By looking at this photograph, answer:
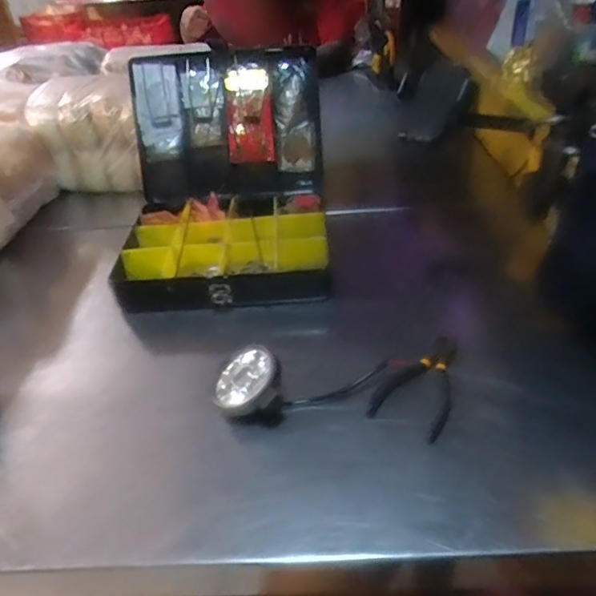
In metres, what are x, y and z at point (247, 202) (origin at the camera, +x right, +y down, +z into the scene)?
(-0.083, -0.158, 0.884)

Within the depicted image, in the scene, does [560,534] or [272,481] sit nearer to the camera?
[560,534]

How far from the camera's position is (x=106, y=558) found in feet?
1.453

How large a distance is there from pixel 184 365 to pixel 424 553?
34.5 centimetres

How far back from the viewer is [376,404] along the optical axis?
0.561m

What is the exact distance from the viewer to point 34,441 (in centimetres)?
56.2

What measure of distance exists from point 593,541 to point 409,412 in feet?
0.622

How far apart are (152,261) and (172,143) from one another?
0.759ft

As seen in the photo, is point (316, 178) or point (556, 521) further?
point (316, 178)

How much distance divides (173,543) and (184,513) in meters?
0.032

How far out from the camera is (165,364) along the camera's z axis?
2.140 feet

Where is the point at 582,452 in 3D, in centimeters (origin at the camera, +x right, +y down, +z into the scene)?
(26.8, 14.5, 50.3)

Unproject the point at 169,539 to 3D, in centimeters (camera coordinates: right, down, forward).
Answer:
(-11.1, 20.9, 46.3)

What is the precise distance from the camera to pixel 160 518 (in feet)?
1.584

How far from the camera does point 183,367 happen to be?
0.646 m

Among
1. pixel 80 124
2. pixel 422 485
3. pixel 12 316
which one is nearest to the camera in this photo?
pixel 422 485

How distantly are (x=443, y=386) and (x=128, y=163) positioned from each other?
2.384 feet

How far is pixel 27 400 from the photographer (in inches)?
24.02

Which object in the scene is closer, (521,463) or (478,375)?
(521,463)

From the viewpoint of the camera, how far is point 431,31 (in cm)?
120.4

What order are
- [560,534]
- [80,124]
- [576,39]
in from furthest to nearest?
1. [80,124]
2. [576,39]
3. [560,534]

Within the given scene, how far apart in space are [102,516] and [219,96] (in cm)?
64.0

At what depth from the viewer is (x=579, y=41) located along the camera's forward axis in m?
0.631
